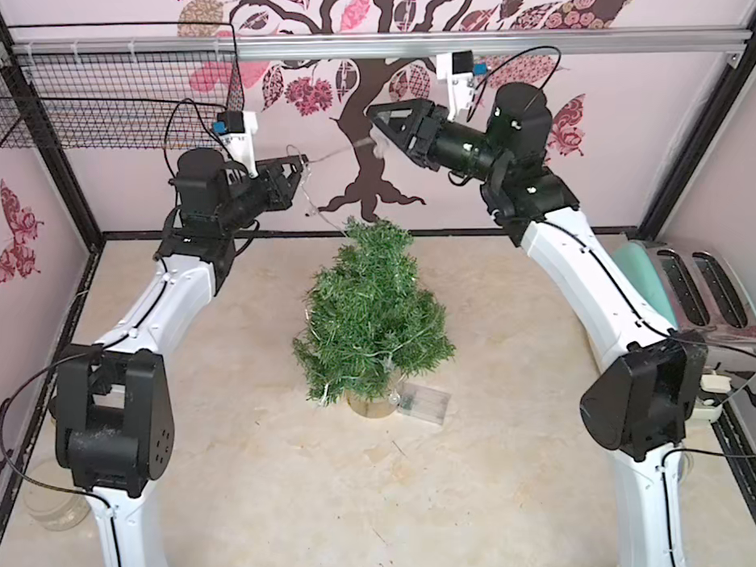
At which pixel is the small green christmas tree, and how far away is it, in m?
(367, 326), 0.748 m
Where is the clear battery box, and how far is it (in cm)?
(423, 402), 98.2 cm
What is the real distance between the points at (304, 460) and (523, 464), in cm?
34.3
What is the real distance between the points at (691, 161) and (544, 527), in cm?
73.9
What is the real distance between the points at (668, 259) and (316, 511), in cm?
69.3
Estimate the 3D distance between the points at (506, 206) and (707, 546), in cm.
59.5
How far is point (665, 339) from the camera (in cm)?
56.4
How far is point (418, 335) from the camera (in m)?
0.776
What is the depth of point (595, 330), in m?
0.602
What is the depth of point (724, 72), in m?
1.003
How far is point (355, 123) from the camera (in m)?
1.094
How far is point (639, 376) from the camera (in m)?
0.545
